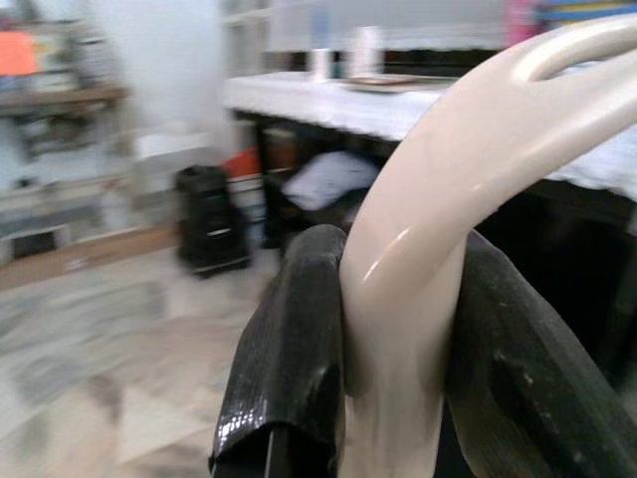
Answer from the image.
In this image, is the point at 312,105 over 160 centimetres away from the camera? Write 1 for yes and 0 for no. 0
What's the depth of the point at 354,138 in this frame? approx. 102.4 centimetres
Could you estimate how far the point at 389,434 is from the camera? approx. 7.9 centimetres
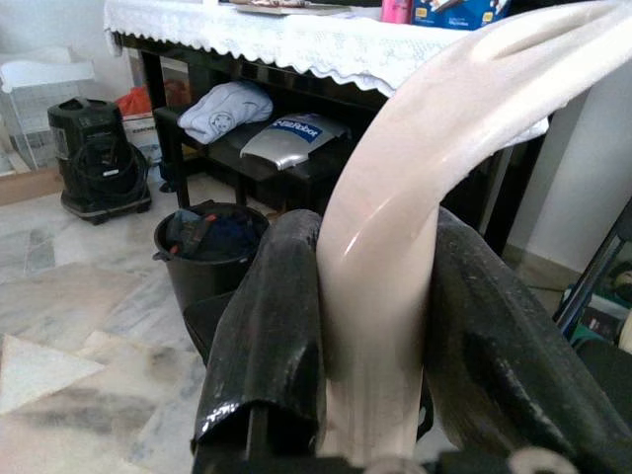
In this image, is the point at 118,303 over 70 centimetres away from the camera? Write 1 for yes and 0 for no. 1
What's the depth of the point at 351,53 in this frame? approx. 77.2 centimetres
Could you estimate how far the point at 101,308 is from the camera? approx. 111.6 centimetres
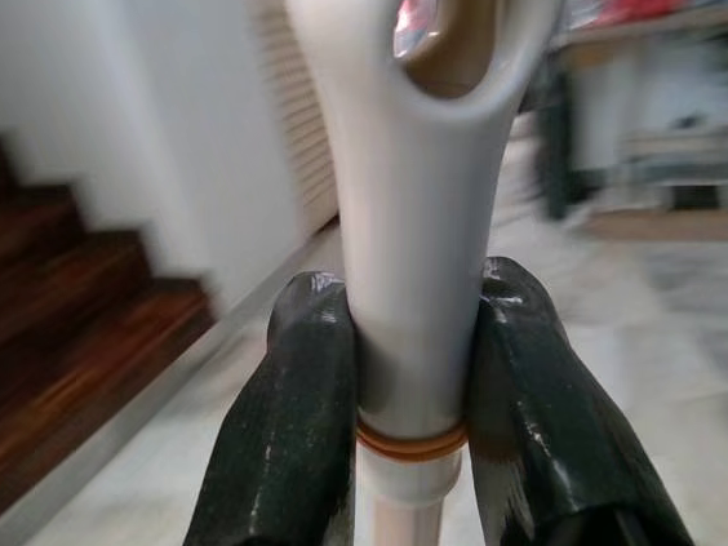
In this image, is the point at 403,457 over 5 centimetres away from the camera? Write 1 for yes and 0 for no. 1
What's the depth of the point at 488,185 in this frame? approx. 6.9 centimetres
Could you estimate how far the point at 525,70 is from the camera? approx. 6.5 centimetres
